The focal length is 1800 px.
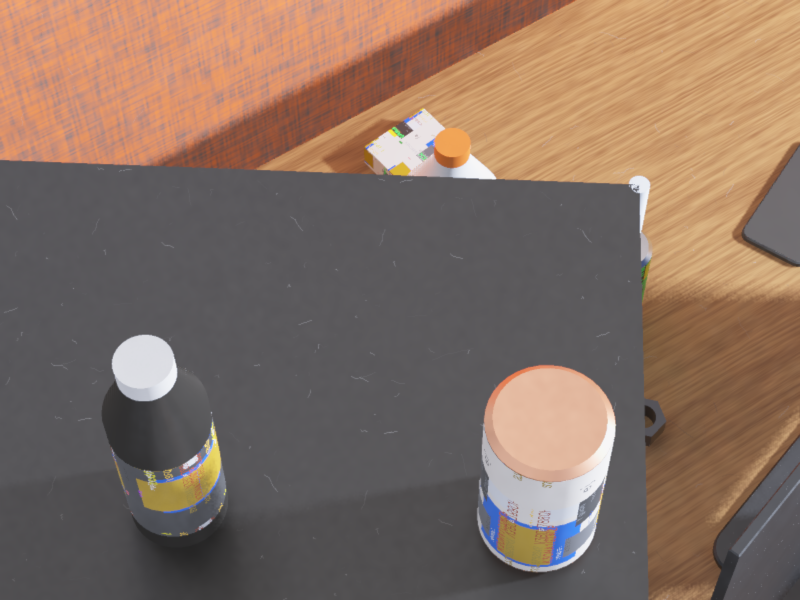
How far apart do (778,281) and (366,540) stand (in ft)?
2.911

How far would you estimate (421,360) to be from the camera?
3.485 feet

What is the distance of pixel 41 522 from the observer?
1009 mm

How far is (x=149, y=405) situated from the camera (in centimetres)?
88.7

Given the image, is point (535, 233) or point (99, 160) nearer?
point (535, 233)

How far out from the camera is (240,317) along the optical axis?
107.9 centimetres

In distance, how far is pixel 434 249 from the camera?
1.103 meters

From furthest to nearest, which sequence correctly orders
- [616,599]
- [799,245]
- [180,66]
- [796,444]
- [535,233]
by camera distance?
[180,66]
[799,245]
[796,444]
[535,233]
[616,599]

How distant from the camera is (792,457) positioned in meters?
1.670

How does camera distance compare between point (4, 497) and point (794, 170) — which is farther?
point (794, 170)

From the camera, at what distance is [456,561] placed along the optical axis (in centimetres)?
99.5

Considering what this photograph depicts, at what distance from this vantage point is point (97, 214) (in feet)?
3.669

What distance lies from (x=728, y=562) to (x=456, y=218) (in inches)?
10.78

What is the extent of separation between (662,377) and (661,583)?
21.2cm

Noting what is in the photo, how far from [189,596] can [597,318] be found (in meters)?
0.293

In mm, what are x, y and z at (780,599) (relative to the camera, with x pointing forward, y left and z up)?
(1484, -314, -247)

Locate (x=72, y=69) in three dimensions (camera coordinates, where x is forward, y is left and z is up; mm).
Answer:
(1865, 339, 239)
